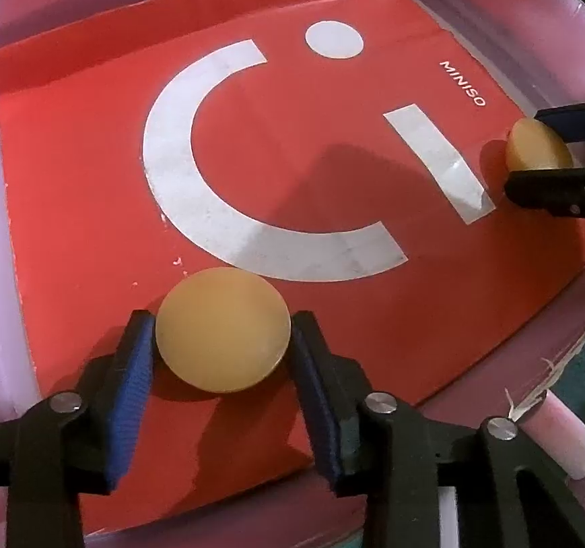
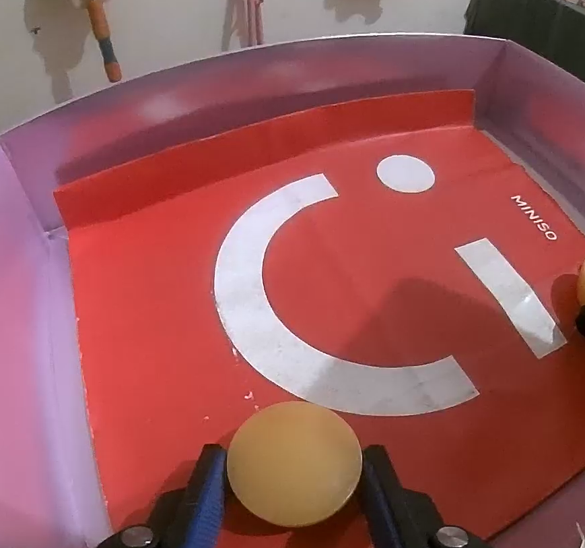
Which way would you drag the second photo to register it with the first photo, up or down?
up

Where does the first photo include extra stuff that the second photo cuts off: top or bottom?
bottom

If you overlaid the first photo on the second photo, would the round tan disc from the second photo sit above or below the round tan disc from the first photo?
below

